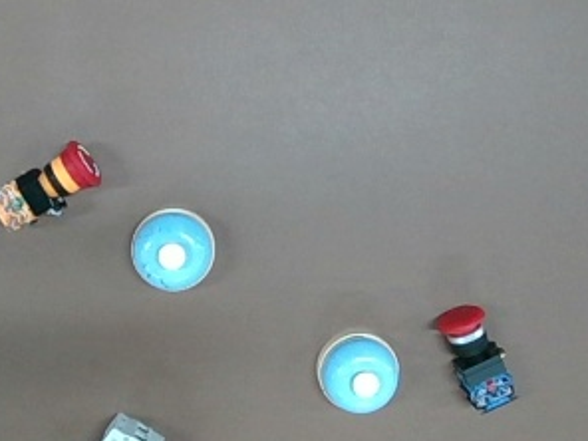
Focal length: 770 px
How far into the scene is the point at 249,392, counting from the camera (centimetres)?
I'd say 61.4 cm.
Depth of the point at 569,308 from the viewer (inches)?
Estimated at 24.7 in.
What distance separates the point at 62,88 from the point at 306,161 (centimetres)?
Around 19.5 cm.
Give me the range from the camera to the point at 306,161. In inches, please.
I'd say 23.5 in.
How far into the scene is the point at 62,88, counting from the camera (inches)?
Looks like 22.7 in.
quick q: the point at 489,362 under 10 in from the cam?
no
